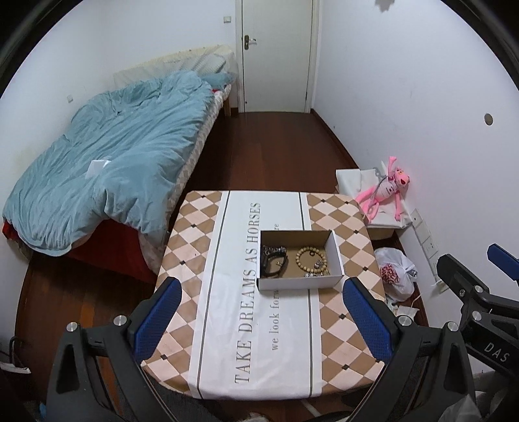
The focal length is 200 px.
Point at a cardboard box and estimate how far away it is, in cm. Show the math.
Position in the image: (267, 239)
Opposite edges: (299, 230), (301, 289)
Span in pixels = √((301 − 299)² + (289 − 230)²) = 59 px
True span ≈ 13.7 cm
Distance = focal length × true span / span in pixels = 200 × 13.7 / 59 = 46.4 cm
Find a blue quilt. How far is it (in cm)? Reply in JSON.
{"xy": [143, 126], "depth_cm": 78.6}
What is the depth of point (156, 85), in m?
1.38
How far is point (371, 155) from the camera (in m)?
1.18
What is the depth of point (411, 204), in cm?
82.6
